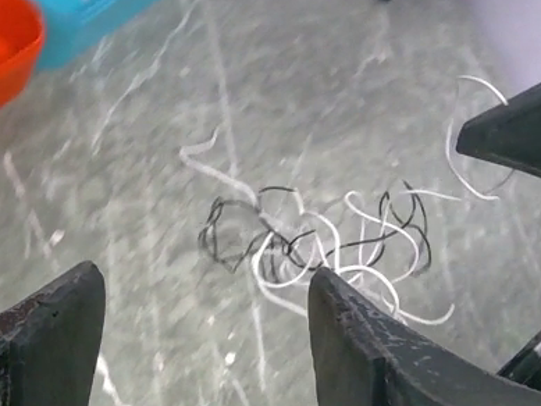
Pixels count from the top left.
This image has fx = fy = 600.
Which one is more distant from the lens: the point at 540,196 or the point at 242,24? point at 540,196
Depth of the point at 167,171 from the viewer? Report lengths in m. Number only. 0.436
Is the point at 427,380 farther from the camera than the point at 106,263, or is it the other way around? point at 106,263
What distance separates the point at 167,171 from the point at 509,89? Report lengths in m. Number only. 0.498
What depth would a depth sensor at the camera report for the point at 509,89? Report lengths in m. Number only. 0.753
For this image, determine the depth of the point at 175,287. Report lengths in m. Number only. 0.407
